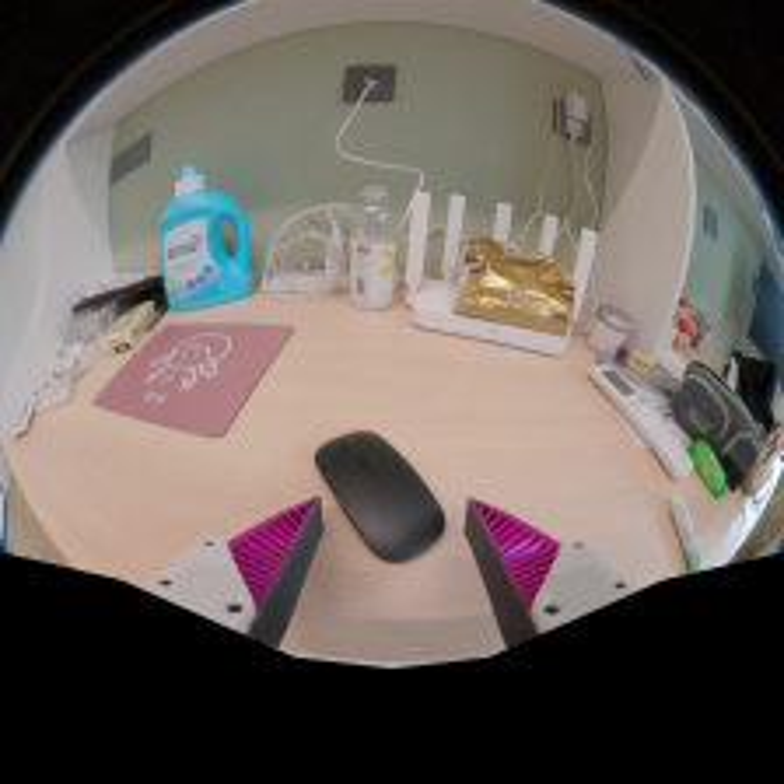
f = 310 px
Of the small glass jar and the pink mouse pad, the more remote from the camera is the small glass jar.
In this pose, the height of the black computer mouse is 1.0 inches.
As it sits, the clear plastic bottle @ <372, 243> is 6.7 inches tall.
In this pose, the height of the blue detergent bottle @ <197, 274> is 9.8 inches.
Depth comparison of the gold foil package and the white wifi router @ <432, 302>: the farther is the white wifi router.
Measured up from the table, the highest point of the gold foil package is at 4.6 inches.
